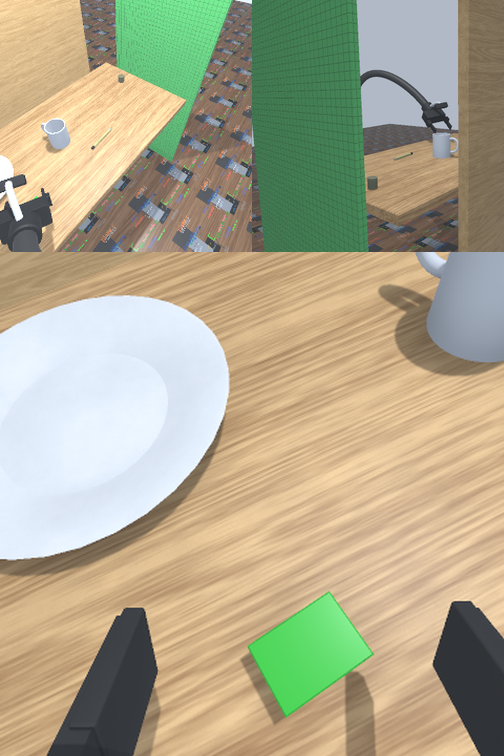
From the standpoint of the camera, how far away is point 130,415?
0.764 ft

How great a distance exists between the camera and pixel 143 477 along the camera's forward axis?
20.1 centimetres

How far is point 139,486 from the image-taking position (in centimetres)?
19.6

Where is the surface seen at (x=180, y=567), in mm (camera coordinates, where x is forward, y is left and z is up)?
(185, 38, -34)

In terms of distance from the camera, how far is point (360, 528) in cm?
17.9

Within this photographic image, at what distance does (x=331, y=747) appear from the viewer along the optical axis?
0.462 feet

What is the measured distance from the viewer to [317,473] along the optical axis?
0.198 meters

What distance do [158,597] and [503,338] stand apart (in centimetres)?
24.9

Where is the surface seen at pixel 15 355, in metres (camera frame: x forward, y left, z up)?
(0.264, 0.177, 0.111)

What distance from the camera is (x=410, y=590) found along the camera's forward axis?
0.162 m

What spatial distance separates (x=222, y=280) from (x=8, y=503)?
238 millimetres

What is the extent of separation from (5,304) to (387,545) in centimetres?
55.2

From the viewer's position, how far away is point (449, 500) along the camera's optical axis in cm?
17.8

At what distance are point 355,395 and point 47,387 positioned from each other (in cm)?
22.0

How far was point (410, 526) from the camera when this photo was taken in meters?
0.176

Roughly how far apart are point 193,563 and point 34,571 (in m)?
0.092

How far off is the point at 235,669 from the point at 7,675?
0.115 m

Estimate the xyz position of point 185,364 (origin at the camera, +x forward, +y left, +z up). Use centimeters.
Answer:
(23.6, 4.5, 9.6)
